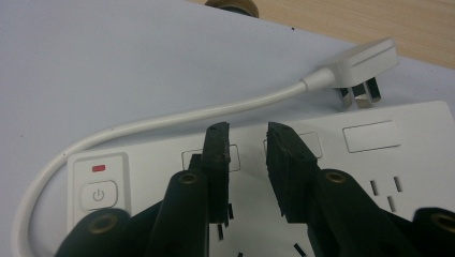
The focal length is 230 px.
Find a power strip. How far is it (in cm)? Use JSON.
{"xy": [376, 139], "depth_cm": 12.4}
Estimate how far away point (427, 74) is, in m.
0.16
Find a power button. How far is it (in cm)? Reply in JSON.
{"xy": [98, 195], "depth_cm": 11.7}
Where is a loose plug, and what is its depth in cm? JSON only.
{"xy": [364, 59], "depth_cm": 12.3}
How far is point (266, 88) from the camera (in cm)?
15.9
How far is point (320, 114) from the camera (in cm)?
15.3
